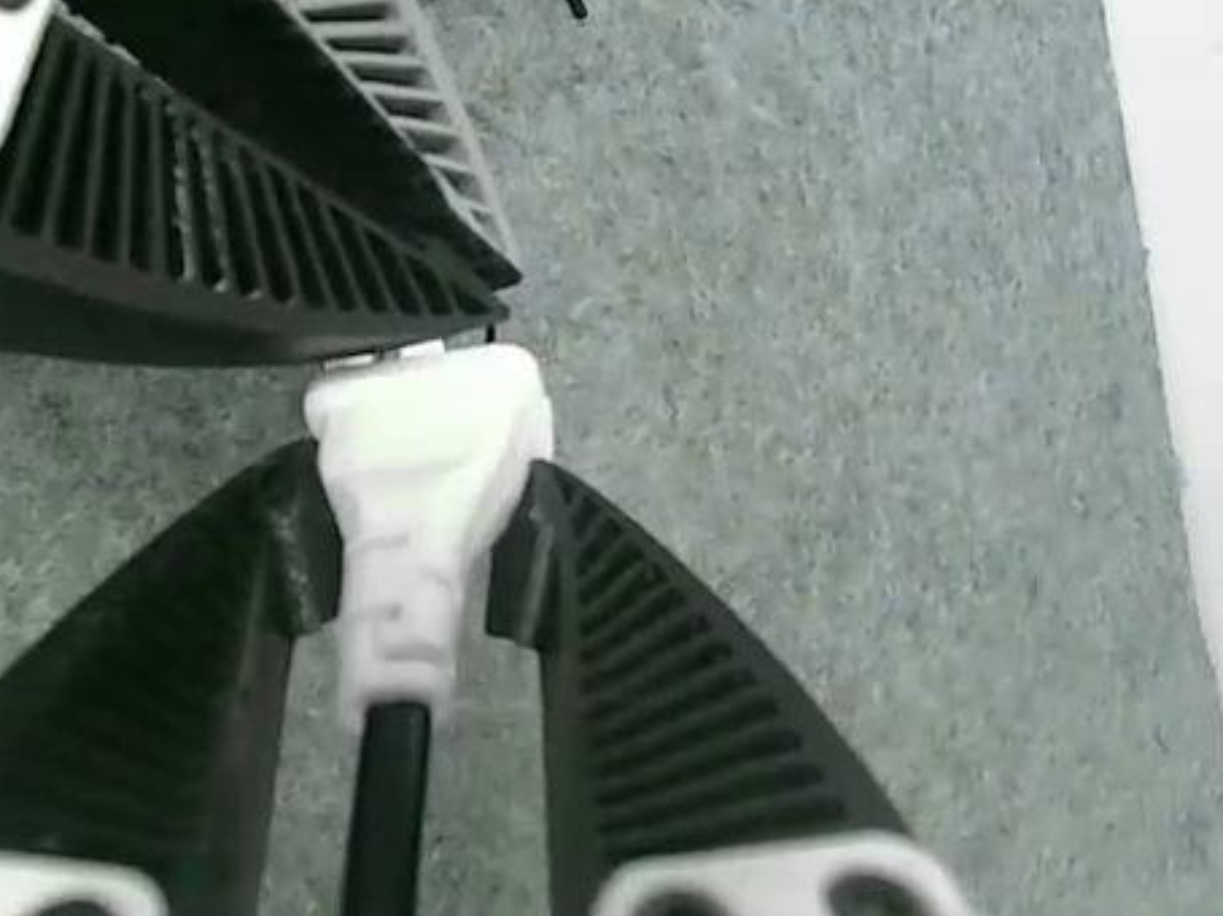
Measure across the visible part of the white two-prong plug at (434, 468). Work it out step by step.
Real size ~ 3.3 cm
Endpoints: (420, 346), (457, 654)
Size in the image = sqrt((457 - 420)**2 + (654 - 346)**2) = 310 px
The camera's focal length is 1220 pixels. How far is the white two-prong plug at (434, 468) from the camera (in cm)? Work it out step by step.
Distance = focal length * real size / size in the image = 1220 * 3.3 / 310 = 13.0 cm
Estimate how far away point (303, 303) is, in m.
0.116
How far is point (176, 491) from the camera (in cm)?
31.2
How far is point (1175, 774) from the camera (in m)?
0.469
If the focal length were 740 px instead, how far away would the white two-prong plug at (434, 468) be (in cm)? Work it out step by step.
Distance = focal length * real size / size in the image = 740 * 3.3 / 310 = 7.9 cm
